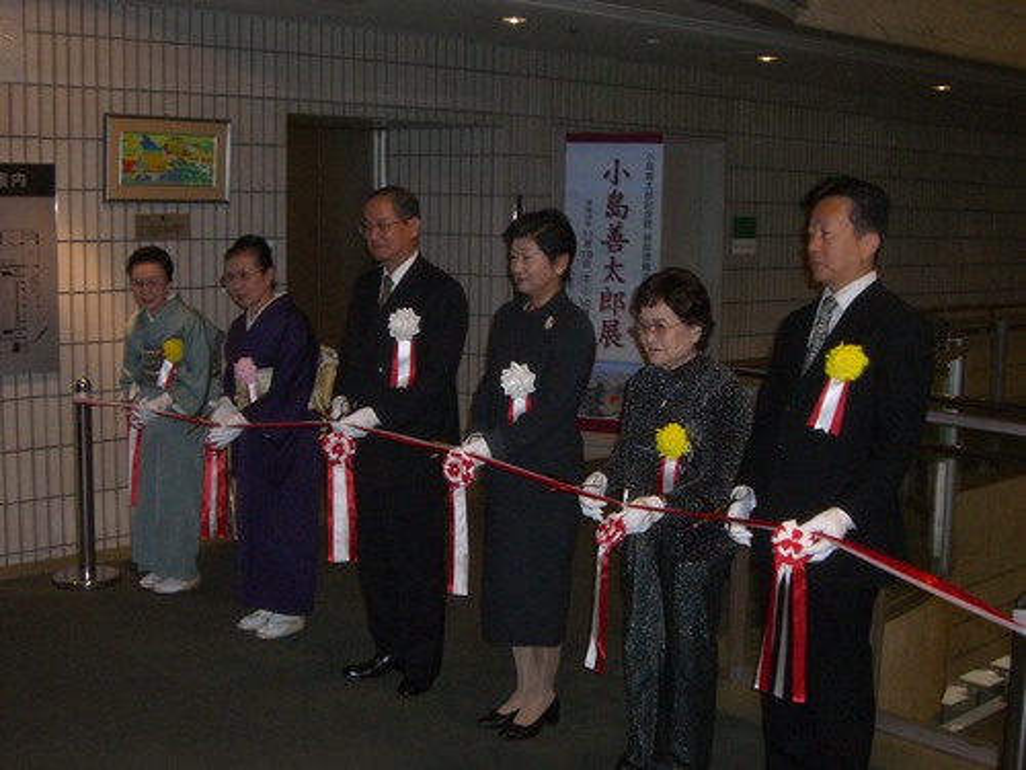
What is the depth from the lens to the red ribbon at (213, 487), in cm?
512.0
